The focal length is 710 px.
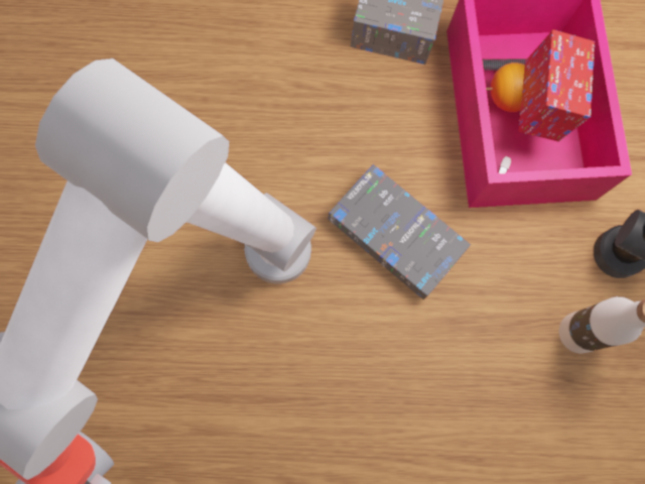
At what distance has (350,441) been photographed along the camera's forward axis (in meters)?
1.00

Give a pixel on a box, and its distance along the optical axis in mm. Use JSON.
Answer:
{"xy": [397, 27], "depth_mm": 1069}

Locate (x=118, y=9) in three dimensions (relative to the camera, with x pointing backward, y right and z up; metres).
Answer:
(-1.148, -0.328, 0.374)

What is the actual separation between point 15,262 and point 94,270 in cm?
69.6

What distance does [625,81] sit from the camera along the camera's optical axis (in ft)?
3.77

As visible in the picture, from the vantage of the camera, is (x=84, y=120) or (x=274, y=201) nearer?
(x=84, y=120)

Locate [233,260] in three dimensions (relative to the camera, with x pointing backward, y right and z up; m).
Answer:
(-1.057, -0.132, -0.028)

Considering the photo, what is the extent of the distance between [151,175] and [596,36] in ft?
2.84

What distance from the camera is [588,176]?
3.212ft

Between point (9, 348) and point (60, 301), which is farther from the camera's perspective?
point (9, 348)

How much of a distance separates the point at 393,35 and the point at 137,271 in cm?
52.2

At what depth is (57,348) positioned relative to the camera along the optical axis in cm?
45.6

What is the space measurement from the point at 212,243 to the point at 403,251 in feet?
0.93

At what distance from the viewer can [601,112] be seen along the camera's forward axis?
1035 mm

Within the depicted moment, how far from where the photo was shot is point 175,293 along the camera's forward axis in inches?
41.02

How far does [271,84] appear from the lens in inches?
44.35

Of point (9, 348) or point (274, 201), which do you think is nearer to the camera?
point (9, 348)

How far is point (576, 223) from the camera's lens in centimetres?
108.8
